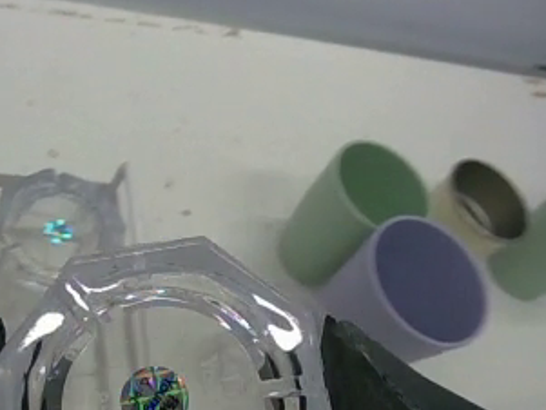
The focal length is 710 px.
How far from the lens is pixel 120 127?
0.547 m

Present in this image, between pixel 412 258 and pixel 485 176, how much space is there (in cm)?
16.3

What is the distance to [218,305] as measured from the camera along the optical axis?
0.142 m

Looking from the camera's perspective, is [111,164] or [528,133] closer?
[111,164]

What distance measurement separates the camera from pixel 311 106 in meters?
0.667

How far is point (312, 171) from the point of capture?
24.48 inches

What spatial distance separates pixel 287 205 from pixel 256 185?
0.099ft

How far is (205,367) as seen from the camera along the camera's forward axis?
5.53 inches

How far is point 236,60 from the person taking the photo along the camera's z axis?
653 mm

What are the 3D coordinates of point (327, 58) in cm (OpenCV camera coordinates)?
(5.2, -14.2, 71.6)

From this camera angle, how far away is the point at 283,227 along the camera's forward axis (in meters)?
0.573

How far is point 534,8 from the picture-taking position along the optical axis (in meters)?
0.832

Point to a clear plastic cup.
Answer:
(162,405)

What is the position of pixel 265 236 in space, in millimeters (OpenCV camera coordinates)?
(-7, 25, 558)

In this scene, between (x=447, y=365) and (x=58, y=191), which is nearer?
(x=58, y=191)

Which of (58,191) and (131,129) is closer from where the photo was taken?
(58,191)

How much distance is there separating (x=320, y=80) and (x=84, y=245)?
41.1 cm

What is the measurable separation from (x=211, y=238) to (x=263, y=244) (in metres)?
0.045
